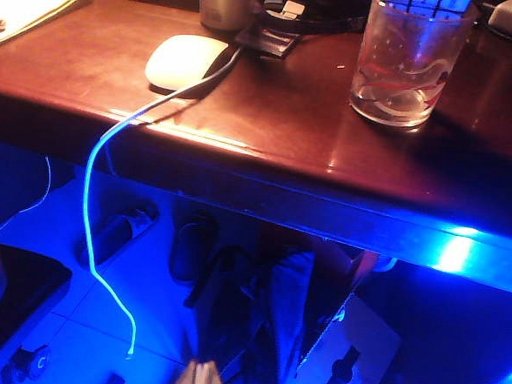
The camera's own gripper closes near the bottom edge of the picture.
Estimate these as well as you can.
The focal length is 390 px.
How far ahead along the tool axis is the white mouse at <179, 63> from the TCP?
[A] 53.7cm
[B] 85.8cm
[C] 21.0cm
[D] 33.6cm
[D] 33.6cm
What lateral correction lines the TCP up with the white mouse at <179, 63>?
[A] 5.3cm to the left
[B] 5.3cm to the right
[A] 5.3cm to the left
